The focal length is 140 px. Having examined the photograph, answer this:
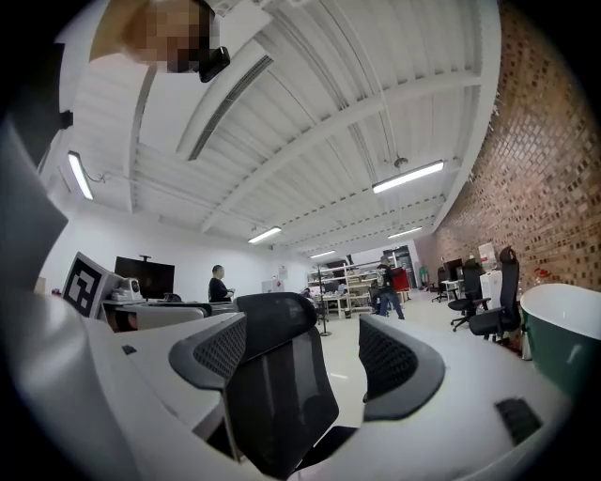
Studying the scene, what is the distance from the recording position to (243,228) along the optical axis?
12.809ft

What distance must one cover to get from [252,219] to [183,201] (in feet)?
5.434

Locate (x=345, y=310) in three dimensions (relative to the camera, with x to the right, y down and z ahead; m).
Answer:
(1.515, 2.422, 4.679)

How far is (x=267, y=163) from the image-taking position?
1.873 m

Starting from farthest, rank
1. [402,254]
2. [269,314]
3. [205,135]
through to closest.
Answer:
[402,254]
[205,135]
[269,314]

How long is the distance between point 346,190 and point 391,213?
2.025 metres

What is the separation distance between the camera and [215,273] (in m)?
2.403

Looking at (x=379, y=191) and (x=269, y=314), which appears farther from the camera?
(x=379, y=191)

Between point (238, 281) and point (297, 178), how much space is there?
342.9cm

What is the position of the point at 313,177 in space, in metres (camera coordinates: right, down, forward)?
(0.179, -1.142, 2.310)

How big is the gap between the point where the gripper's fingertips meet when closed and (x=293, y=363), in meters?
0.434

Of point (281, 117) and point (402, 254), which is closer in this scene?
point (281, 117)

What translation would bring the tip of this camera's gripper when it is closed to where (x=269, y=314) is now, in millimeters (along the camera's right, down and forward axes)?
(-89, 155, 276)

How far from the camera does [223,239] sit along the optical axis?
3981 millimetres

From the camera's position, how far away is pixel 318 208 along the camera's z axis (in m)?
3.305

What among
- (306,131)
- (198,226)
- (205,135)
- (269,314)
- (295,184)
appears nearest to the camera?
(269,314)

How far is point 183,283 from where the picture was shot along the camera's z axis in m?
2.787

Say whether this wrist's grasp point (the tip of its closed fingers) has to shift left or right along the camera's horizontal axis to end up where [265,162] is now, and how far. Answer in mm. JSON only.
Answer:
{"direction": "left", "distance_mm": 554}

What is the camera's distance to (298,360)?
401 mm

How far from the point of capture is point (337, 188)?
104.59 inches

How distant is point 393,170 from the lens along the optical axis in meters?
2.171

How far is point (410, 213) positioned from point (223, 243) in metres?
5.740

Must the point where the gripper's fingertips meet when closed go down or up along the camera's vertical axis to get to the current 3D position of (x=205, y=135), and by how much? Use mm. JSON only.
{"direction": "up", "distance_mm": 1165}

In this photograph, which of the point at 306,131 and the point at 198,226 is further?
the point at 198,226

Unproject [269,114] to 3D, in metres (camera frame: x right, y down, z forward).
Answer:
(-0.367, -1.443, 1.237)

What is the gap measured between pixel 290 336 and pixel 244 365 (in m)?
0.173

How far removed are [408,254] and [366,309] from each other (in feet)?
9.193
